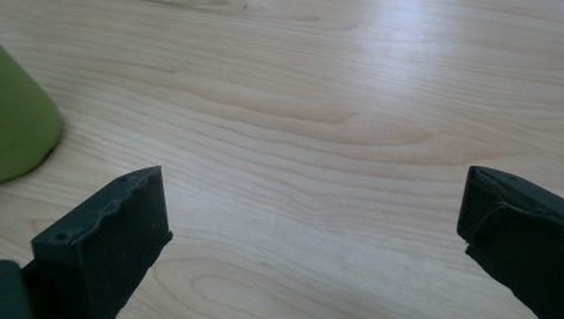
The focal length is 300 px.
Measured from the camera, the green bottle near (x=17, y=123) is 16.4 centimeters away.
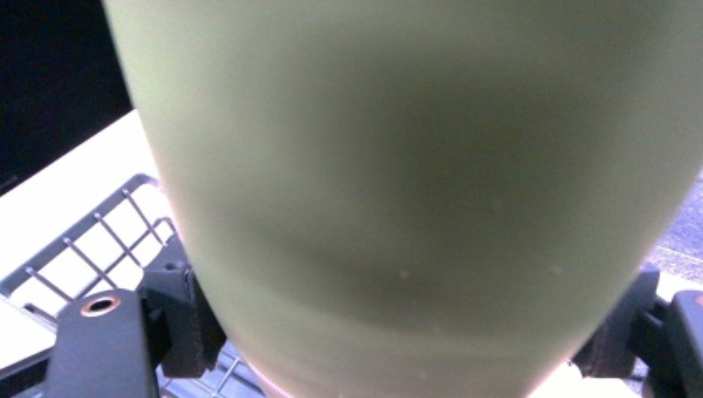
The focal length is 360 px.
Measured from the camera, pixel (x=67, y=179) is 36.6 centimeters away.
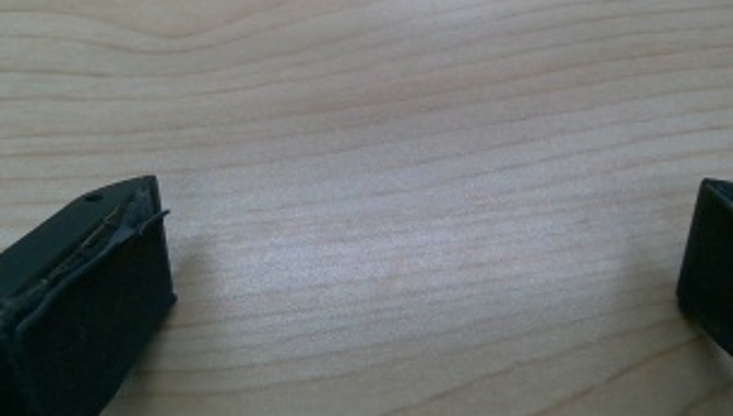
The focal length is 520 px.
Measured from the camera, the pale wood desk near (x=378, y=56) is 12.7 centimeters away.
